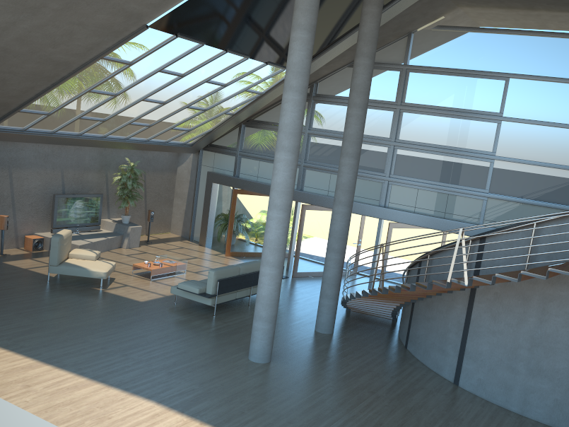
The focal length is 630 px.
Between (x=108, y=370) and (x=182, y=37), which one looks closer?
(x=108, y=370)

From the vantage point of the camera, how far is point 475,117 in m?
14.5

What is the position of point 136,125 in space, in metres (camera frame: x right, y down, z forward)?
(-3.68, -2.18, 15.82)

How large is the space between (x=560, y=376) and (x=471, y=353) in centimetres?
146

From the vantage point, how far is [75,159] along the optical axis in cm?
1697

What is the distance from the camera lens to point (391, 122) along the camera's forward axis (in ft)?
51.0

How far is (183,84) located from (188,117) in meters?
2.38

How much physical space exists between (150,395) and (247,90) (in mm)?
9061

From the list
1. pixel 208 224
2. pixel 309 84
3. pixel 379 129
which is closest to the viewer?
pixel 379 129

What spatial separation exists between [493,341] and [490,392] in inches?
32.7

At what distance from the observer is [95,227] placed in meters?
17.4

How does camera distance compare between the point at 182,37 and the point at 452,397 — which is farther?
the point at 182,37

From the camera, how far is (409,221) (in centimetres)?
1509

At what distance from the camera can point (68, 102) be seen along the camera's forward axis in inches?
522

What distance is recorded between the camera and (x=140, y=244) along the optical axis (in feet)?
60.2

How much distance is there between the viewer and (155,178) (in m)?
19.7

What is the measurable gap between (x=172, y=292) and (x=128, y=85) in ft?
14.5

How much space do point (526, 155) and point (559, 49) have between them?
2368 millimetres

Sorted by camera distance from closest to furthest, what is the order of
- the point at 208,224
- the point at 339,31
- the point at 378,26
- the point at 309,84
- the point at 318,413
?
the point at 318,413 < the point at 378,26 < the point at 339,31 < the point at 309,84 < the point at 208,224

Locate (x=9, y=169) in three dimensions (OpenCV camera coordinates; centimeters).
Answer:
(-658, -105, 1535)

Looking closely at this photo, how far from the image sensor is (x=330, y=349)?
11334mm

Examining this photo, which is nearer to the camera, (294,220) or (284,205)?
(284,205)

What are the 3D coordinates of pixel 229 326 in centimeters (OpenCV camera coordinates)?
(-105, 215, 1193)
